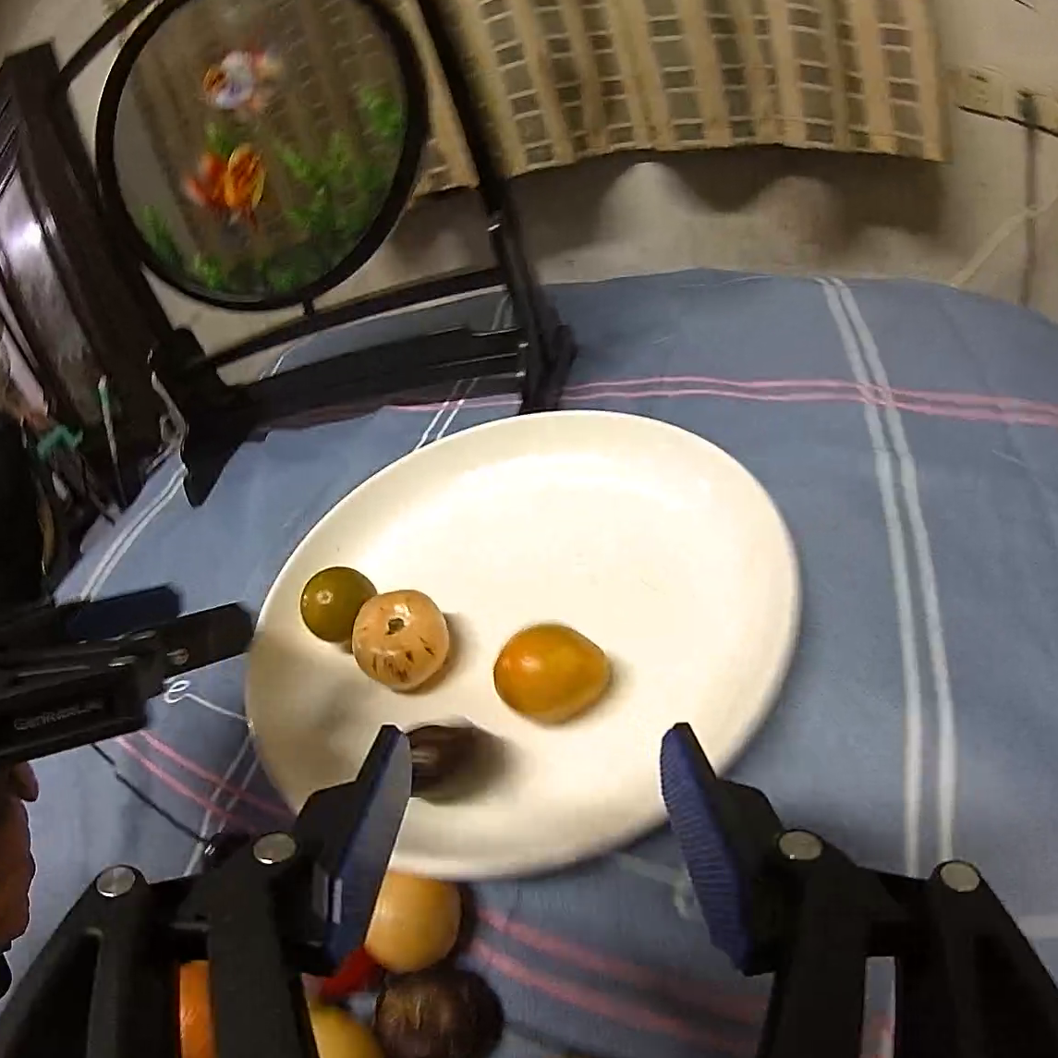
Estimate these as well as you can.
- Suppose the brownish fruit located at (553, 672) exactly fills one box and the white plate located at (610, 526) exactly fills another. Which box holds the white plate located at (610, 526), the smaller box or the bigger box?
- the bigger box
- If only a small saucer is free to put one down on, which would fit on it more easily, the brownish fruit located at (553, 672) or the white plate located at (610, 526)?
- the brownish fruit
